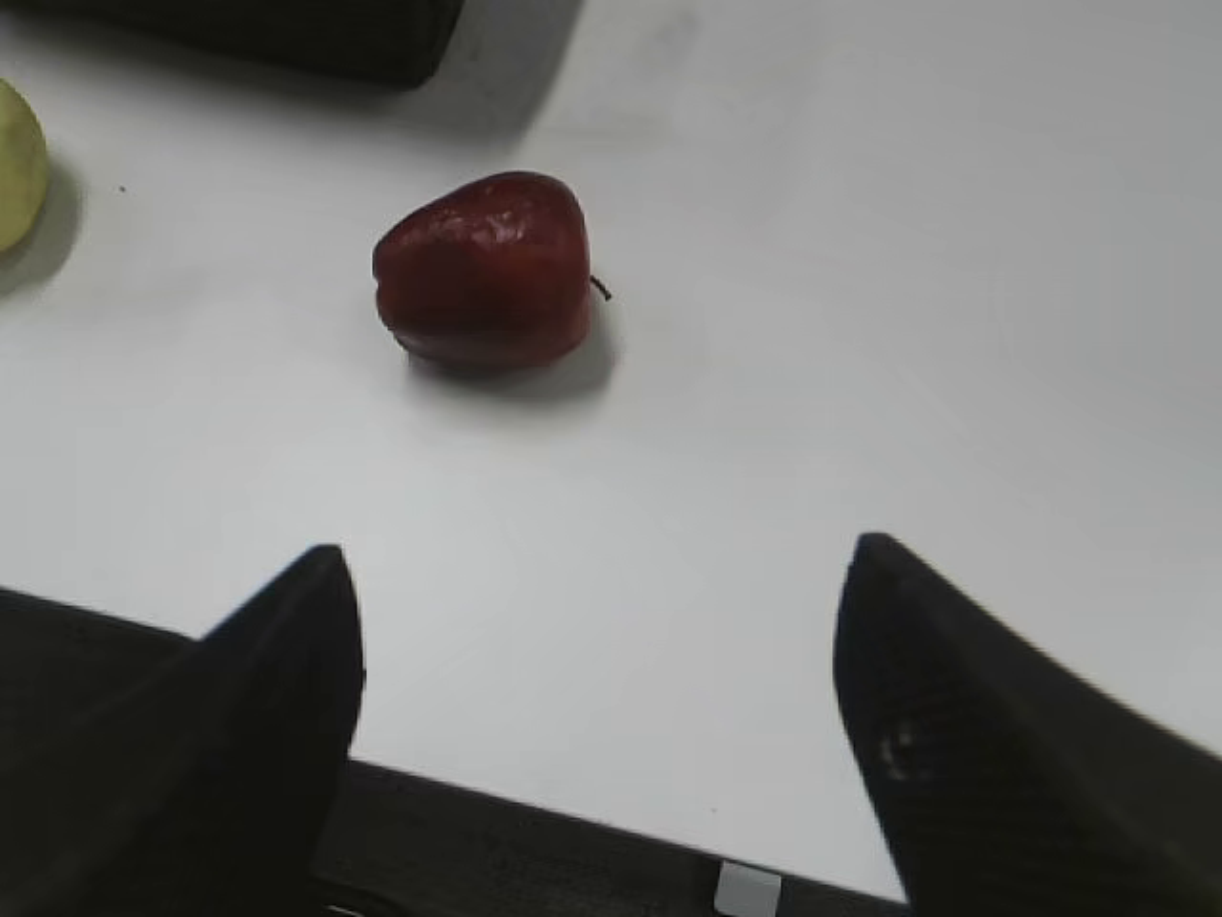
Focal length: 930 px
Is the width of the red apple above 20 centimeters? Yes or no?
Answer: No.
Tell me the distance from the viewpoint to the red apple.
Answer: 32.1 centimeters.
